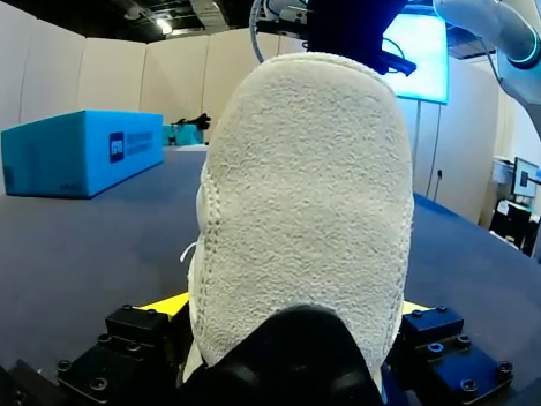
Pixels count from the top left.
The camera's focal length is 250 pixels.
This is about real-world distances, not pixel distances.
The distance from pixel (344, 216) to pixel (286, 276) is 0.8 inches.
The z-distance from the camera to pixel (125, 371) is 1.7 inches.
Seen from the camera, pixel (300, 275) lies at a depth of 2.3 inches.
Pixel (286, 276) sits 2.3 inches from the camera.
Pixel (300, 275) and pixel (273, 158) are 1.2 inches apart.
Of pixel (197, 17) and pixel (273, 158), the lower depth value goes to pixel (273, 158).
The distance from the camera to pixel (204, 292) is 2.4 inches.
The range from the camera to pixel (344, 216) is 2.3 inches.
